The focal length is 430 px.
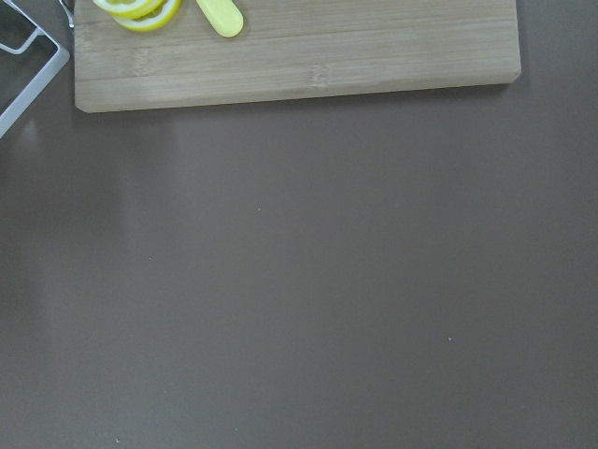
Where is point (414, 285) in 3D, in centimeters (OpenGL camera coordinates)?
(8.5, -4.3, -32.1)

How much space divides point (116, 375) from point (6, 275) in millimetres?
119

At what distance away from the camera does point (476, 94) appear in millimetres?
323

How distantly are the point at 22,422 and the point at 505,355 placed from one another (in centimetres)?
37.0

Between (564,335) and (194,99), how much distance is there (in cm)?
32.1

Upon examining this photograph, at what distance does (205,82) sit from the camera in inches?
12.66

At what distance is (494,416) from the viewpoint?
0.314m

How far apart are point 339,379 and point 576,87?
0.277m

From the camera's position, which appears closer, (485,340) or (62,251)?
(485,340)

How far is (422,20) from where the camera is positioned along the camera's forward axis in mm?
312

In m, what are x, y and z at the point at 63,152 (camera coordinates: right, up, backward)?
(-0.186, 0.058, -0.342)

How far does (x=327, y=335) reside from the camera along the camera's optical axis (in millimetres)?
324

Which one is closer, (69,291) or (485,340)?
(485,340)

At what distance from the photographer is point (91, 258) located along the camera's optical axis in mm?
337

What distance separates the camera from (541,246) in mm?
316

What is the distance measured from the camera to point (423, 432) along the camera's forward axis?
12.47 inches

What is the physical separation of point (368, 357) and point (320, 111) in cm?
18.7

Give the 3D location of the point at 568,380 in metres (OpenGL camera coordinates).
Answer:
(0.194, -0.110, -0.312)

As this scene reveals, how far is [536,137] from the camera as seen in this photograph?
1.047 ft

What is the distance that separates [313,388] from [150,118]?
0.241m
